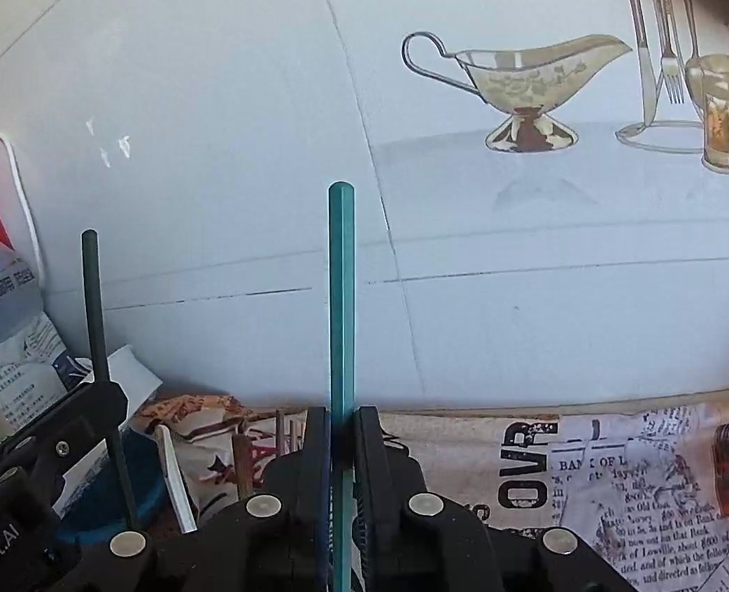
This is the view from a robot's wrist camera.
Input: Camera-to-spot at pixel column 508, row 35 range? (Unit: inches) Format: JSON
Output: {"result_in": 7.9}
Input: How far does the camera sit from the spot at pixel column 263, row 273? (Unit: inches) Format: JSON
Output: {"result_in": 12.7}
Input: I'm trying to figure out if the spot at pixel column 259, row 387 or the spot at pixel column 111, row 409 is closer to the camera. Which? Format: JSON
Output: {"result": "spot at pixel column 111, row 409"}
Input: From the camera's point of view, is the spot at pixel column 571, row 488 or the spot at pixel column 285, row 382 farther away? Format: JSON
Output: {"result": "spot at pixel column 285, row 382"}
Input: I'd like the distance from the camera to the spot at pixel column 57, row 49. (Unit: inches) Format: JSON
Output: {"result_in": 9.6}
